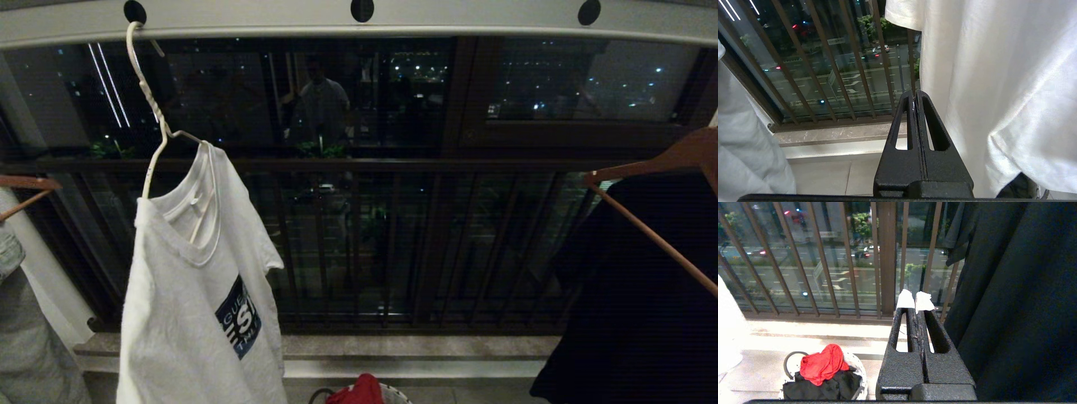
From this vantage point, how far off is the spot at [791, 54]?
Answer: 0.919 m
Tell me the distance from the camera to the spot at [884, 82].
Answer: 1.056 m
What's the depth to the spot at [884, 111]?
Answer: 1.252 m
